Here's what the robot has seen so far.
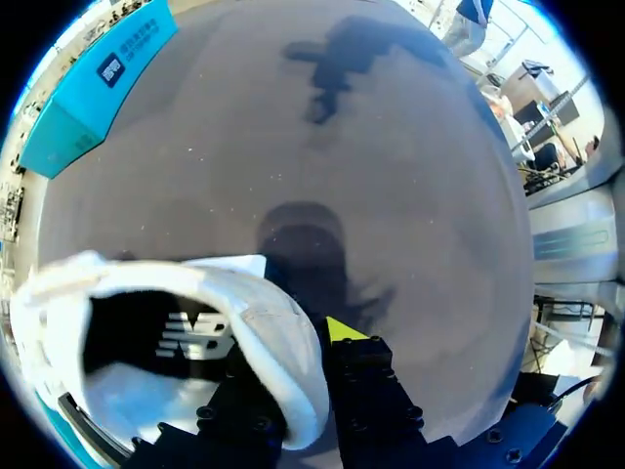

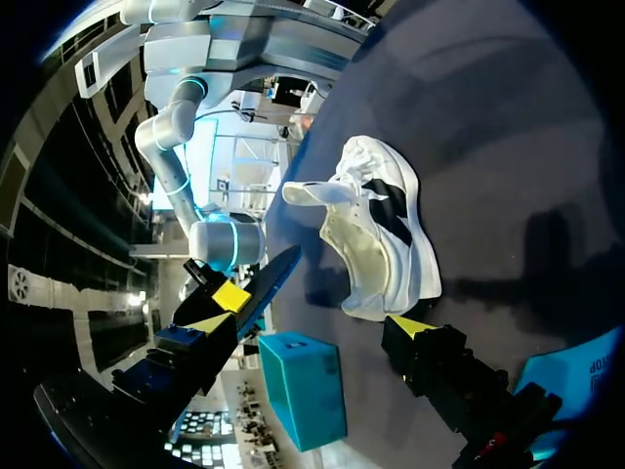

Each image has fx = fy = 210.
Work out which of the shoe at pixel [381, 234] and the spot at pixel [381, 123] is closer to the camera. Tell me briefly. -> That's the shoe at pixel [381, 234].
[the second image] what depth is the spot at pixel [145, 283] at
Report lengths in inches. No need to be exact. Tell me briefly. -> About 231 in.
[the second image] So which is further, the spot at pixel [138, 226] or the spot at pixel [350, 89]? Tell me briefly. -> The spot at pixel [138, 226] is more distant.
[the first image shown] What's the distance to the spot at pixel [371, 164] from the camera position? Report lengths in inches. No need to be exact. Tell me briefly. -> It's roughly 7 in from the lens.
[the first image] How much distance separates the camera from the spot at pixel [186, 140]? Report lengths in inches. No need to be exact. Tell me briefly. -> Roughly 7 in.
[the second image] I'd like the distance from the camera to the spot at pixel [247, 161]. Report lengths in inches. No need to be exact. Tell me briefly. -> About 128 in from the camera.
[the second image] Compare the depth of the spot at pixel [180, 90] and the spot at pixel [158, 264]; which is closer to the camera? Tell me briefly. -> The spot at pixel [180, 90] is closer to the camera.
